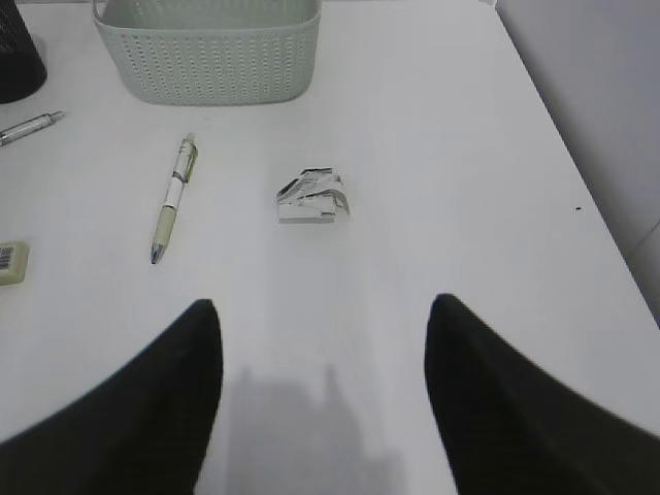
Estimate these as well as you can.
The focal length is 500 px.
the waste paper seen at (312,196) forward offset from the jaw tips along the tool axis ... 29.9 centimeters
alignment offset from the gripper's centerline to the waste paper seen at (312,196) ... left: 0.7 centimeters and down: 7.8 centimeters
